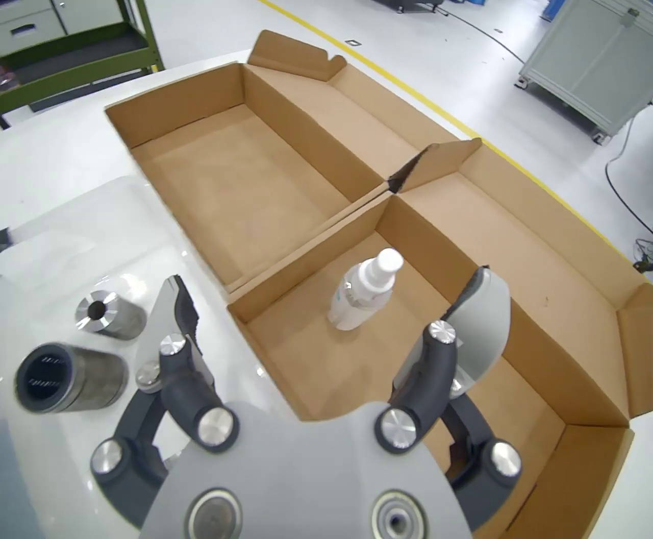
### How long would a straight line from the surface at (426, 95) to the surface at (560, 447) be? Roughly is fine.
204 centimetres.

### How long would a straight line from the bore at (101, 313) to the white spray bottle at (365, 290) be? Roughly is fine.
23 centimetres.

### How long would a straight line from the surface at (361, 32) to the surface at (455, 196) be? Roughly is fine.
261 centimetres.

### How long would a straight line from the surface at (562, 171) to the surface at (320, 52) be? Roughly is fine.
189 centimetres.

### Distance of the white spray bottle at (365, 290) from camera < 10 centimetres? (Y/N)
N.

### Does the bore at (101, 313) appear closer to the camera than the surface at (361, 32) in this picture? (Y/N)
Y.

